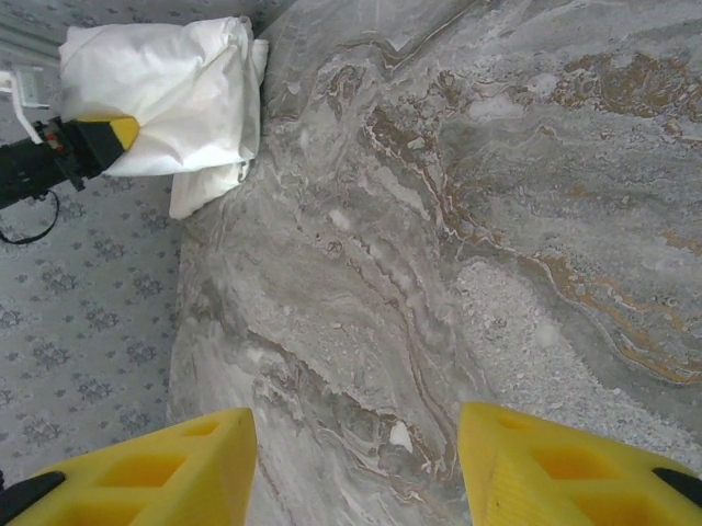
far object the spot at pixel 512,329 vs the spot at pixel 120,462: spot at pixel 512,329
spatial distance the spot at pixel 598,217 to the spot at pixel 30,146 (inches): 21.3
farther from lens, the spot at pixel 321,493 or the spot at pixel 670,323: spot at pixel 321,493
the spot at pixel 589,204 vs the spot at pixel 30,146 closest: spot at pixel 589,204
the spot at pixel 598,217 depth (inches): 8.0
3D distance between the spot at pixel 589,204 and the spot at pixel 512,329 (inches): 3.0
